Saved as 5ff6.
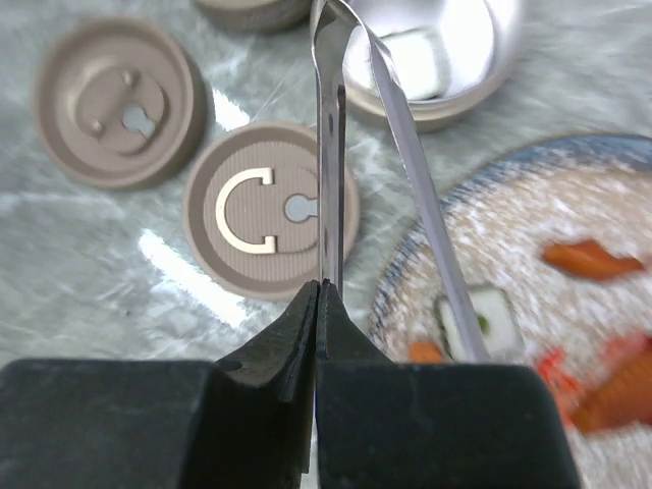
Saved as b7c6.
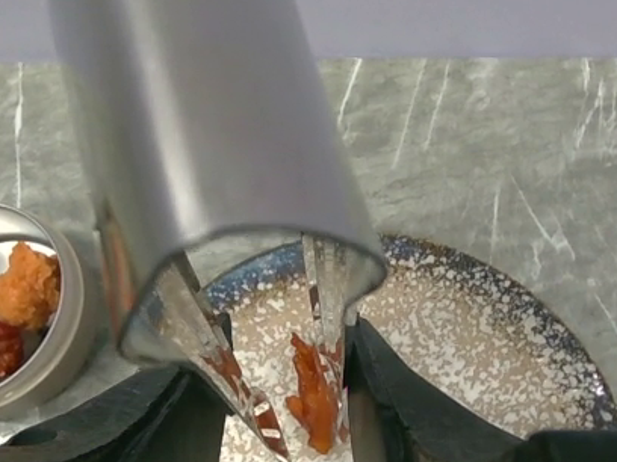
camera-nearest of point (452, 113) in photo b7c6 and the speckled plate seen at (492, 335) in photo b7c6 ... the speckled plate seen at (492, 335) in photo b7c6
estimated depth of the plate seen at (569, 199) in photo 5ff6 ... 24.7 cm
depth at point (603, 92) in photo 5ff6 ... 25.4 cm
